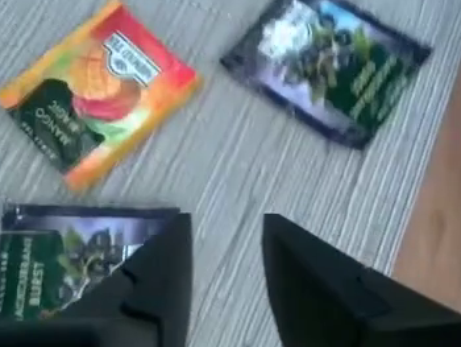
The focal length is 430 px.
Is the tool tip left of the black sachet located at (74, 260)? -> Nope.
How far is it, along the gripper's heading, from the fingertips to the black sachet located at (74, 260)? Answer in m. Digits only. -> 0.053
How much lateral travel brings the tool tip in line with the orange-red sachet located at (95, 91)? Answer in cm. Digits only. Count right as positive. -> -5.6
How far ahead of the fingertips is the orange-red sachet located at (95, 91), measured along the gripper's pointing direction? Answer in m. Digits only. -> 0.100
